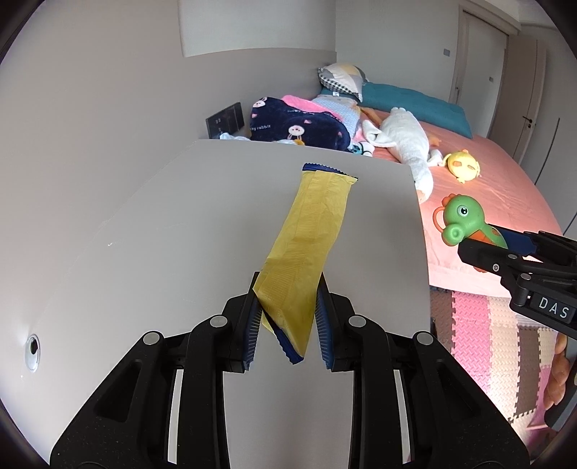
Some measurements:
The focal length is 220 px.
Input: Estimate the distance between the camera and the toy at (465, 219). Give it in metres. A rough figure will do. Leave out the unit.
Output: 0.12
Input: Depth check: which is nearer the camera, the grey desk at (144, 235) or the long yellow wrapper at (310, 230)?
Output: long yellow wrapper
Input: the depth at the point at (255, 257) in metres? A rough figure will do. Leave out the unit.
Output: 0.24
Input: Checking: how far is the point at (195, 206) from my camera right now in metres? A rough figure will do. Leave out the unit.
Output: 0.30
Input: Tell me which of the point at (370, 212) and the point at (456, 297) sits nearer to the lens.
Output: point at (370, 212)
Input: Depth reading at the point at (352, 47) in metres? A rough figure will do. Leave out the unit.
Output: 1.94
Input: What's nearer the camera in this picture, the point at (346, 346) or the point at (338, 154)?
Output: point at (346, 346)
